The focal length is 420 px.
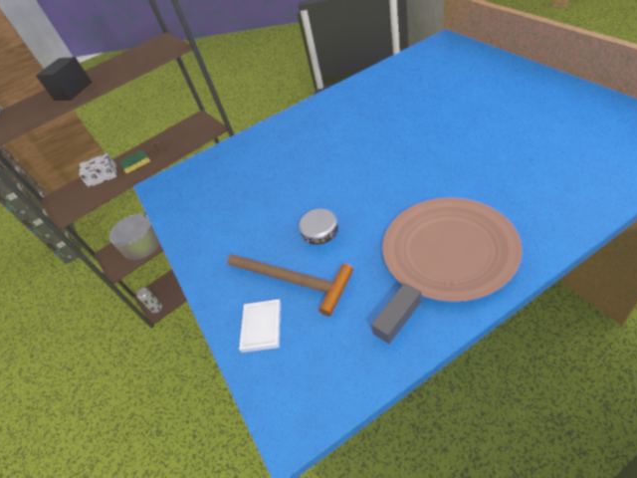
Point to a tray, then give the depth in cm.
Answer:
(261,326), 81.4 cm

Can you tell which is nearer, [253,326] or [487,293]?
[487,293]

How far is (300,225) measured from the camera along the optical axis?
0.93 meters

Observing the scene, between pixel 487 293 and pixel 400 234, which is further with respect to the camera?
pixel 400 234

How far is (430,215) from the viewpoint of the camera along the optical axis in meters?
0.90

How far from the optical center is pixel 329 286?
81.5 centimetres

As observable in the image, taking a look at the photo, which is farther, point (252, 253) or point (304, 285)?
point (252, 253)

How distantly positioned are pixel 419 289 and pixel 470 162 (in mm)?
394

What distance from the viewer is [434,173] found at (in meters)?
1.00

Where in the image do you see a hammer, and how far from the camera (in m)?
(301, 280), 0.841 m

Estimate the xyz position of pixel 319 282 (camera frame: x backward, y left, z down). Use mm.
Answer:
(-826, -3, 86)

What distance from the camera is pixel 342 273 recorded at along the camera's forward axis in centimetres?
82.7

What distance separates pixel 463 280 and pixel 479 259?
60 millimetres

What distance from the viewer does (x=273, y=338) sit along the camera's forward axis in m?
0.79

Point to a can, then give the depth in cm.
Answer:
(318, 226), 91.2 cm

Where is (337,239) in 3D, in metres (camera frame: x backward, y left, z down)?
(-0.924, -0.043, 0.002)

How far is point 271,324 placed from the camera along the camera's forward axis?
0.81 metres

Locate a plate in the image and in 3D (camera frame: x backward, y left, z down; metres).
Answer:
[452,249], at (-0.838, -0.270, 0.022)

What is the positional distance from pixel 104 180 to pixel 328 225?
1053 millimetres

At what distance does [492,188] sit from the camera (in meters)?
0.93

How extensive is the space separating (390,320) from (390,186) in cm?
38.4
